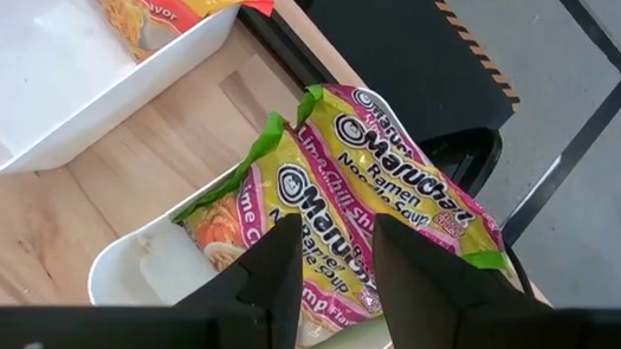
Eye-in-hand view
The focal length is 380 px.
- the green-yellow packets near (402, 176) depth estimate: 21.0 cm.
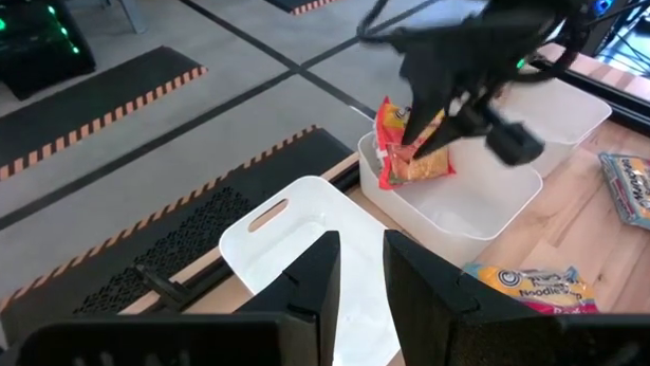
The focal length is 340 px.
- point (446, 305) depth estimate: 6.1 cm.
